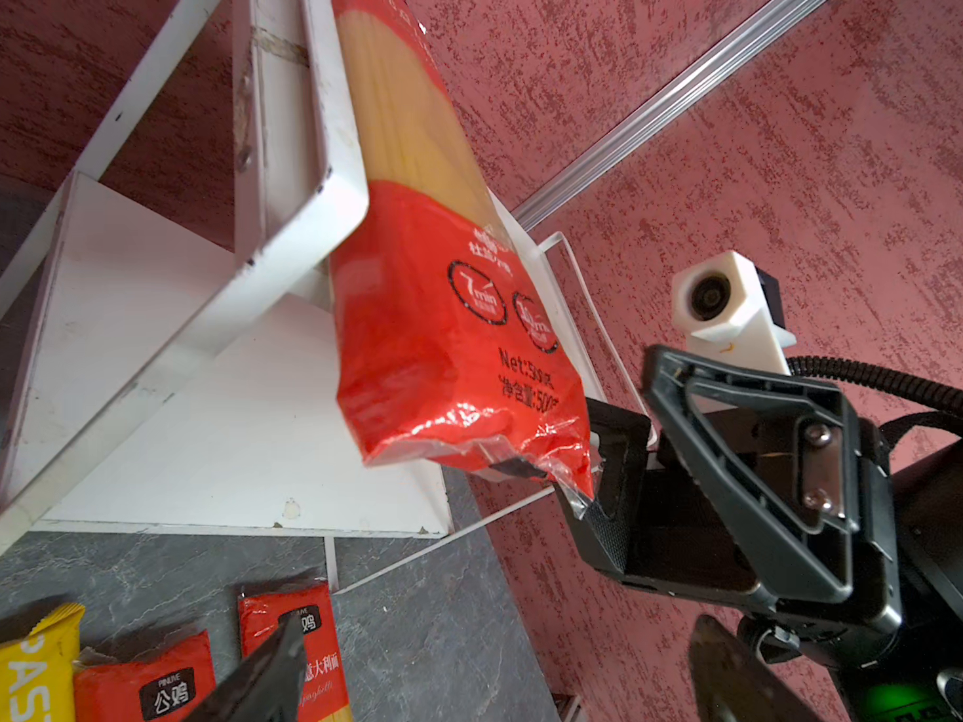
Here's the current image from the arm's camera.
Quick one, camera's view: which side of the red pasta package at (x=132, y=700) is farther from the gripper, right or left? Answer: Left
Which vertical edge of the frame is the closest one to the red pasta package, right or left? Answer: Left
